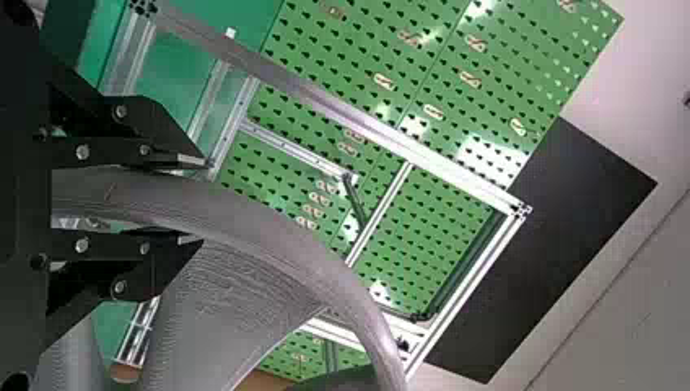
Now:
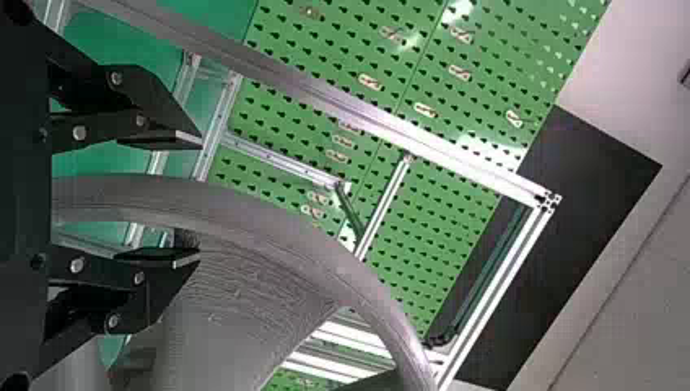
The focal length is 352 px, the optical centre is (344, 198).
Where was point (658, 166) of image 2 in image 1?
[653, 183]
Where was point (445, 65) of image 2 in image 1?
[456, 71]
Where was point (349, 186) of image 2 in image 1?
[356, 178]
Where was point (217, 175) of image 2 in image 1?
[234, 157]
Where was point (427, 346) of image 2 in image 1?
[412, 321]
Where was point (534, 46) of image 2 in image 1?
[544, 59]
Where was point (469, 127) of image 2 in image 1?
[474, 132]
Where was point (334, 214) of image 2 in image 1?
[340, 203]
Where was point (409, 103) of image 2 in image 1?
[419, 104]
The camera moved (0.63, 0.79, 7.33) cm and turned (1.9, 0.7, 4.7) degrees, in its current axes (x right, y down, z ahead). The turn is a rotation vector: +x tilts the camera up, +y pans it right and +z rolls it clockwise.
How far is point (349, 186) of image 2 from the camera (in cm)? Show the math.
Same point in image 1: (356, 178)
Lens distortion: small
Without the rotation = (356, 178) rotated by (-1.9, -0.7, -4.7) degrees = (350, 189)
Disparity in y = 189 - 186 = 3 px, too small to triangulate
Depth ≈ 115.4 cm
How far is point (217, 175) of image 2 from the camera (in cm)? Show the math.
Same point in image 1: (234, 157)
Lens distortion: small
Without the rotation = (234, 157) rotated by (-1.9, -0.7, -4.7) degrees = (227, 178)
Disparity in x = 227 - 217 = 10 px
Pixels from centre = 227 - 344 = -117 px
Depth = (focal length * move right - pixels from centre * move ahead) / disparity = (352 * 0.63 - (-117) * 7.33) / 10 = (221.76 - (-857.61)) / 10 = 1079.37 / 10 = 107.9 cm
